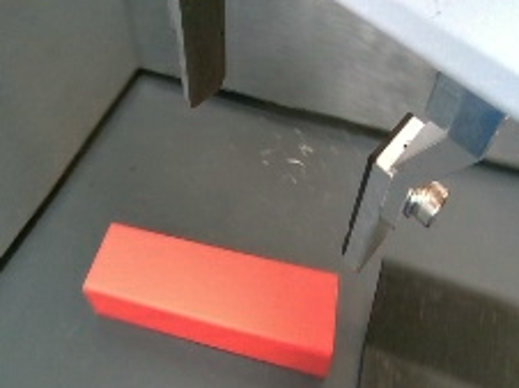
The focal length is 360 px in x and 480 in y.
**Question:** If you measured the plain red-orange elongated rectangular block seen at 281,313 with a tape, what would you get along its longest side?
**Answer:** 149 millimeters

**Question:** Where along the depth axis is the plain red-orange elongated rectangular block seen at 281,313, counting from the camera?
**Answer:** 205 millimeters

